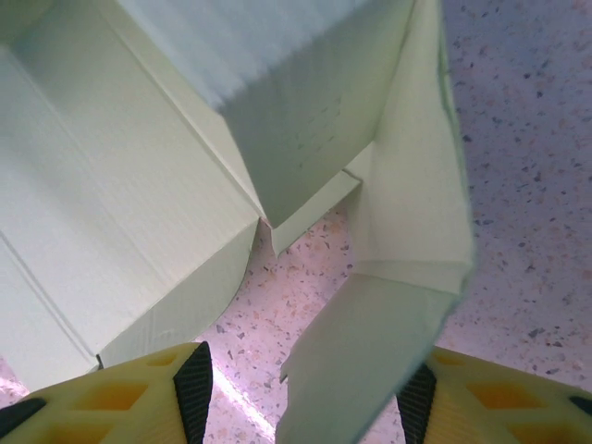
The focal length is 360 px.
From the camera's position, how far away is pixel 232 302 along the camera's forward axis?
0.520 ft

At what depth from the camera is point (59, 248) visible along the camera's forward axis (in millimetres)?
169

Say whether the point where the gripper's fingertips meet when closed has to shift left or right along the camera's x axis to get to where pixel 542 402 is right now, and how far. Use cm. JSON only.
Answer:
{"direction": "right", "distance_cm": 4.0}

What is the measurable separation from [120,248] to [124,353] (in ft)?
0.16

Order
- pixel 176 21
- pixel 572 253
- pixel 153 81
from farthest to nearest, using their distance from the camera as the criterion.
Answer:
pixel 153 81
pixel 572 253
pixel 176 21

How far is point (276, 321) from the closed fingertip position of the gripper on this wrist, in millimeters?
64

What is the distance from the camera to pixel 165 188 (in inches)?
6.35

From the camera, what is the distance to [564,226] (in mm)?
138

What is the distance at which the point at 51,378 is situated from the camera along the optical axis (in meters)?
0.17

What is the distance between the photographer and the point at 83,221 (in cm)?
16.7

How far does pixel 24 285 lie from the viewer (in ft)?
0.57

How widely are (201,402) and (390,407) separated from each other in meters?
0.10

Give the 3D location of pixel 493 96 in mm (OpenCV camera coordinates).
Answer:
(77, -51, 141)

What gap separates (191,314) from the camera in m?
0.16

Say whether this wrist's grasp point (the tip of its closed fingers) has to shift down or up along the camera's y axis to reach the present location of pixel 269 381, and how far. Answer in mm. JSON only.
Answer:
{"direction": "down", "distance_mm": 33}

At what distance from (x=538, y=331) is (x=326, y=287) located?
0.08 metres

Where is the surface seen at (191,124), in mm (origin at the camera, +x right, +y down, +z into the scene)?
(-47, -45, 159)

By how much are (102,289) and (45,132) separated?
7.9 centimetres

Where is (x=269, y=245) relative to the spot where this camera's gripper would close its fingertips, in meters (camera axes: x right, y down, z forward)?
(-0.013, -0.026, 0.062)

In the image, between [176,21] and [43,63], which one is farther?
[43,63]

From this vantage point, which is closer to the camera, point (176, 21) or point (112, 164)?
point (176, 21)

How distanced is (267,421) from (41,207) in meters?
0.14

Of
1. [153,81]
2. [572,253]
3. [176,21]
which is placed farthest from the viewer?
[153,81]

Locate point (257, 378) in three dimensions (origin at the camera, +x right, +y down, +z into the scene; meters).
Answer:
(-0.017, 0.067, 0.158)

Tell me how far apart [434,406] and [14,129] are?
20.8cm

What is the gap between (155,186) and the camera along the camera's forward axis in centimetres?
16.2

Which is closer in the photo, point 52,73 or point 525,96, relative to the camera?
point 525,96
